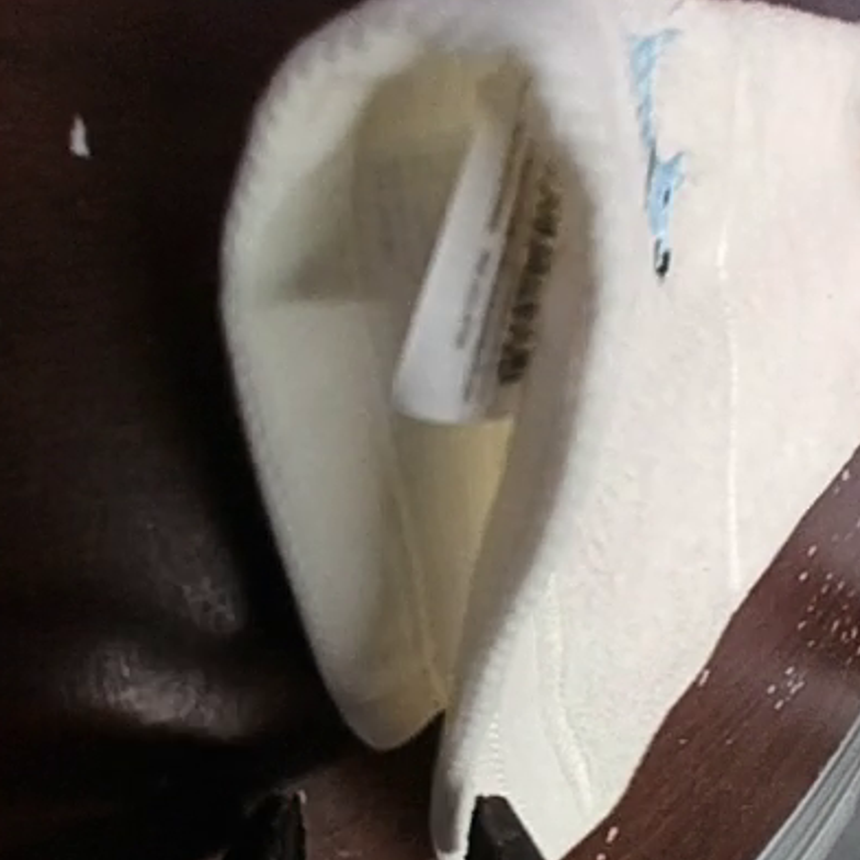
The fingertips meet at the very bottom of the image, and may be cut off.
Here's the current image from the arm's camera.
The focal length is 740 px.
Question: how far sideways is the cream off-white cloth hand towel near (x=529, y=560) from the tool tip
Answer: right 16 mm

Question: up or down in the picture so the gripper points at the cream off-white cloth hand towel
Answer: up

